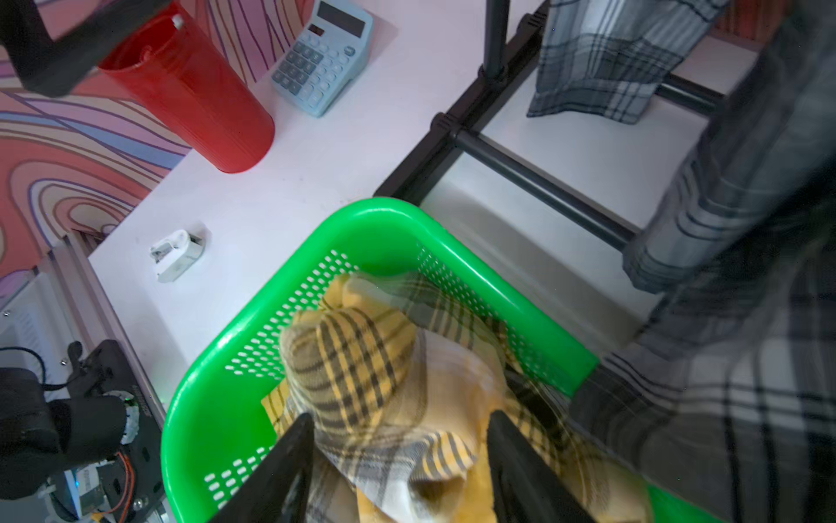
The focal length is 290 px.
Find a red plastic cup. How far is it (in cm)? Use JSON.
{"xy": [166, 64], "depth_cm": 28.5}
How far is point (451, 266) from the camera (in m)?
0.23
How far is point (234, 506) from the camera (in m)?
0.06
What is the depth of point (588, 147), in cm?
31.8
